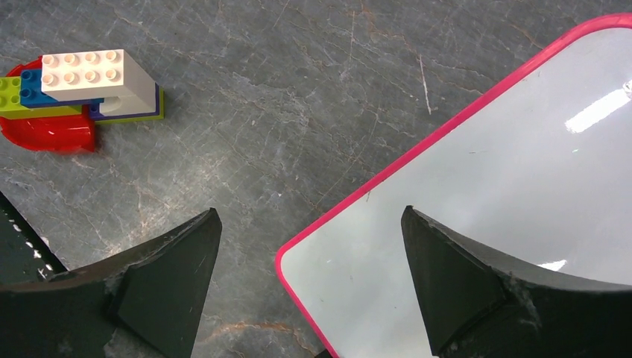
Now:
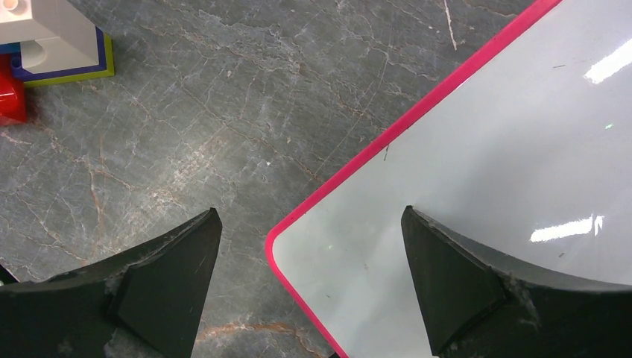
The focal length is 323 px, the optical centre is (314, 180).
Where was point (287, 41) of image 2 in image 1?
[300, 100]
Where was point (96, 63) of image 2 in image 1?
[153, 110]
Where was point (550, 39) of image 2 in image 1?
[465, 137]
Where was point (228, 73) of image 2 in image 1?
[252, 122]
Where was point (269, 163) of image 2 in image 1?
[280, 195]
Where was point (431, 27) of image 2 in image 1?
[411, 95]
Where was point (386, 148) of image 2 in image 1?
[371, 191]
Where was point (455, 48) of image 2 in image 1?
[430, 113]
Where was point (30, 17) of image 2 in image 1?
[121, 84]
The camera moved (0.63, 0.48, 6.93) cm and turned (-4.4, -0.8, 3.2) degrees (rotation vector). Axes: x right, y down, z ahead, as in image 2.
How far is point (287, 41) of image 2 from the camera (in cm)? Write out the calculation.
Same point in image 1: (300, 100)
Lens distortion: small
Without the rotation = (300, 100) rotated by (4.4, 0.8, -3.2) degrees = (299, 74)
Parallax in y = 74 - 41 = 33 px
Pixels from centre = 74 - 180 = -106 px
Depth = (focal length * move down - pixels from centre * move ahead) / parallax = (323 * 0.48 - (-106) * 6.93) / 33 = (155.04 - (-734.58)) / 33 = 889.62 / 33 = 27.0 cm
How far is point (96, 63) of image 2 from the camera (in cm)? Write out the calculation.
Same point in image 1: (153, 110)
Lens distortion: small
Without the rotation = (153, 110) rotated by (4.4, 0.8, -3.2) degrees = (151, 93)
Parallax in x = 151 - 96 = 55 px
Pixels from centre = 151 - 314 = -163 px
Depth = (focal length * move right - pixels from centre * move ahead) / parallax = (323 * 0.63 - (-163) * 6.93) / 55 = (203.49 - (-1129.59)) / 55 = 1333.08 / 55 = 24.2 cm
